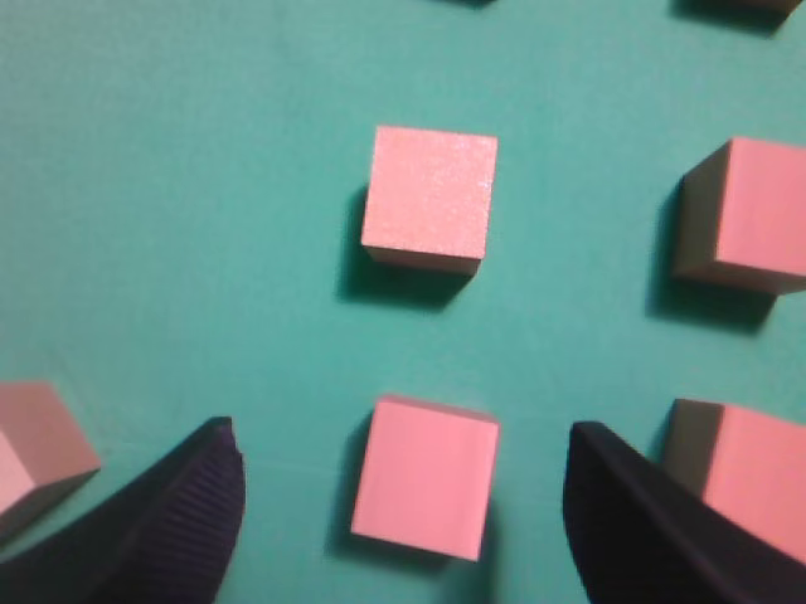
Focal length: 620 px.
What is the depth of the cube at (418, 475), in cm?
14.3
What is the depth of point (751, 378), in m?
0.172
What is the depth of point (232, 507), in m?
0.111
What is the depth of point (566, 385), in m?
0.174
